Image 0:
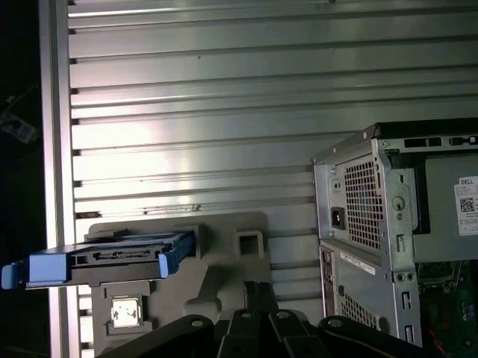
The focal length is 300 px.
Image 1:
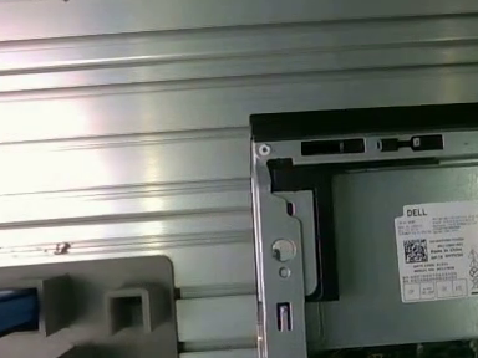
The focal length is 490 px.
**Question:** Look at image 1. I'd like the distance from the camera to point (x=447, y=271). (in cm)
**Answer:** Roughly 21.0 cm

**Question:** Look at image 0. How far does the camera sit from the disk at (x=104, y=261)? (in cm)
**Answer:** Roughly 21.2 cm

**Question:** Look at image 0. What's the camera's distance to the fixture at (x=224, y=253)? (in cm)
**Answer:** Roughly 36.1 cm

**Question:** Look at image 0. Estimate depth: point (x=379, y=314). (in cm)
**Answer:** Roughly 21.8 cm

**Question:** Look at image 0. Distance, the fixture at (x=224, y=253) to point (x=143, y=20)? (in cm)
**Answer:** Roughly 31.7 cm

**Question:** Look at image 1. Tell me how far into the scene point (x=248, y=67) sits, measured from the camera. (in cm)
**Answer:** Roughly 38.4 cm

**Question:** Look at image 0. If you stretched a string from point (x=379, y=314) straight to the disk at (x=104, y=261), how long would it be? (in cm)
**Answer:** Roughly 20.5 cm

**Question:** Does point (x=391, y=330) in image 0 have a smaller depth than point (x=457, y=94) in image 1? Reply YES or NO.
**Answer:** YES

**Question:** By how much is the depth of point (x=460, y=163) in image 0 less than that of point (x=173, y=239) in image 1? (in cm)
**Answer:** 15.8 cm

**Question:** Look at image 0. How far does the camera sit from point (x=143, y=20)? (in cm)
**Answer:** Roughly 38.0 cm

